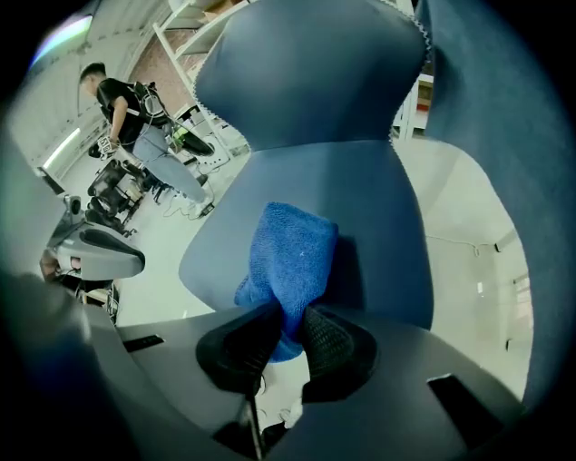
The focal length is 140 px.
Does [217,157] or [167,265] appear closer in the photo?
[167,265]

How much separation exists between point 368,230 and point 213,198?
4.120 feet

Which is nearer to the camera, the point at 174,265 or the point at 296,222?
the point at 296,222

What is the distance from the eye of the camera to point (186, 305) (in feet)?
2.203

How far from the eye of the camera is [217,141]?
1412 millimetres

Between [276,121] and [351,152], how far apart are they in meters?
0.187

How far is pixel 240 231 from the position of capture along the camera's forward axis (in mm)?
219

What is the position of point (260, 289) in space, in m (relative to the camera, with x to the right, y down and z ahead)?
(-0.024, 0.051, 0.112)

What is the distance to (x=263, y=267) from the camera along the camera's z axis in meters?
0.113

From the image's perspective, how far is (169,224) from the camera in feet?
4.175

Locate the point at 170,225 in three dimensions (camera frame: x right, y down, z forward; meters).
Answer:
(-1.285, -0.057, 1.242)

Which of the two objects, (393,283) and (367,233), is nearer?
(393,283)

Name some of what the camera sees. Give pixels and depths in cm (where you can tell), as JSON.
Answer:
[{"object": "blue cloth", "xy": [292, 262], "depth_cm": 10.4}, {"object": "person", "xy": [123, 97]}]

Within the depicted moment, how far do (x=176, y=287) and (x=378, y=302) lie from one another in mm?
1144

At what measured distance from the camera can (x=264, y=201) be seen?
24.0 centimetres

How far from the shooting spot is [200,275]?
7.64 inches

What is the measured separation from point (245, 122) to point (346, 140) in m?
0.251

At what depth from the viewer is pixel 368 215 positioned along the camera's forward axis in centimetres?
16.1
